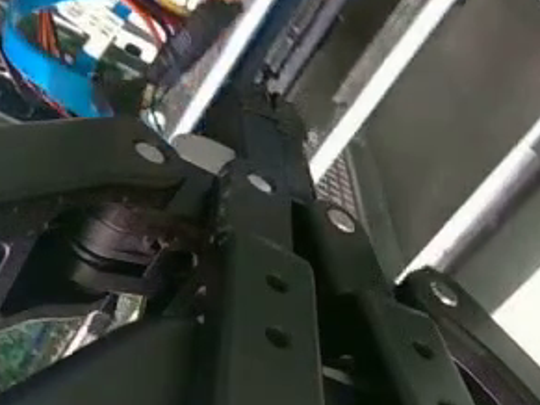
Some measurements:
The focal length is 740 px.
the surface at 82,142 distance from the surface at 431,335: 5.5 cm.
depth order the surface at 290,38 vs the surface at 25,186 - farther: The surface at 290,38.
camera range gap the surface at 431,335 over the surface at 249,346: 2.3 cm.
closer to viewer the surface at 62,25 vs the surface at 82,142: The surface at 82,142.
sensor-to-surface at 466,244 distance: 21.4 cm.
